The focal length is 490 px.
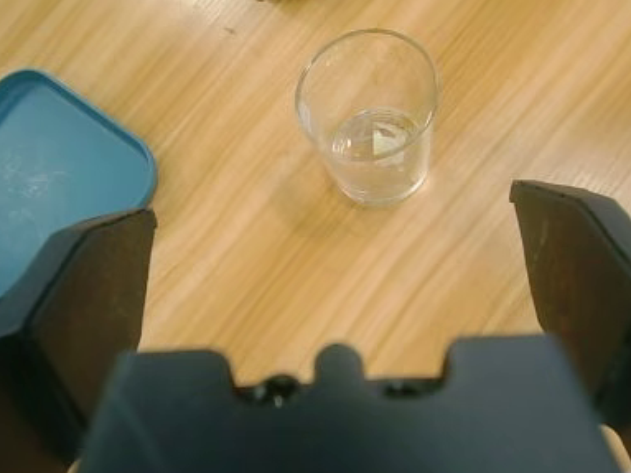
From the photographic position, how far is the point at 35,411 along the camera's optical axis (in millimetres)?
81

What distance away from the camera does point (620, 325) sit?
0.256 feet

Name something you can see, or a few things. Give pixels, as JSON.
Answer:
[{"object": "clear glass tumbler", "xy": [366, 139]}]

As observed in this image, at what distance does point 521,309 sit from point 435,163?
0.104 m

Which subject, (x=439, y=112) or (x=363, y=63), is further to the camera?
(x=439, y=112)

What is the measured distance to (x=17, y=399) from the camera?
0.077 metres

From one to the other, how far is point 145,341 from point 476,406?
31.1cm

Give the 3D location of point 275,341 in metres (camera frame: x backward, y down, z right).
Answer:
(-0.309, 0.067, -0.025)

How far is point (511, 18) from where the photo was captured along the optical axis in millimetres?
324

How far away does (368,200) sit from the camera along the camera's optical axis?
1.001ft

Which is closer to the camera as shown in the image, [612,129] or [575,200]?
[575,200]

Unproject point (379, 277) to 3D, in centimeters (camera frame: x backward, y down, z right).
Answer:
(-30.3, 2.6, 4.0)

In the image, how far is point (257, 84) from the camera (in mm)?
356

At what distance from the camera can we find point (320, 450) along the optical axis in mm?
47

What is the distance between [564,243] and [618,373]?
28mm

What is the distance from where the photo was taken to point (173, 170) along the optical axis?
0.355 m

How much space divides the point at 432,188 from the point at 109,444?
28.1 centimetres

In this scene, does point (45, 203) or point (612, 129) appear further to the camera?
point (45, 203)
